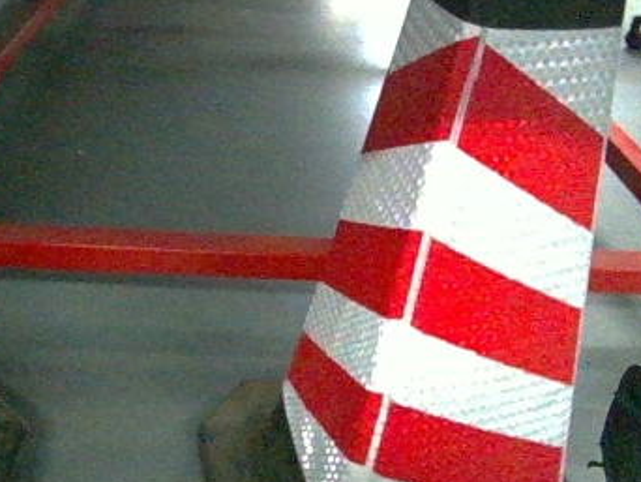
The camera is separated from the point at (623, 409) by 0.104 m.
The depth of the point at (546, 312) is 0.559 m.
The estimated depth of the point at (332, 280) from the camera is 0.640 m.
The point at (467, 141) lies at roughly 0.482 m from the camera.
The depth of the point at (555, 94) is 0.484 m.
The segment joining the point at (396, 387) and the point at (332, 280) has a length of 0.120 m.
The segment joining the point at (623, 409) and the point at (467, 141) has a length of 0.390 m.
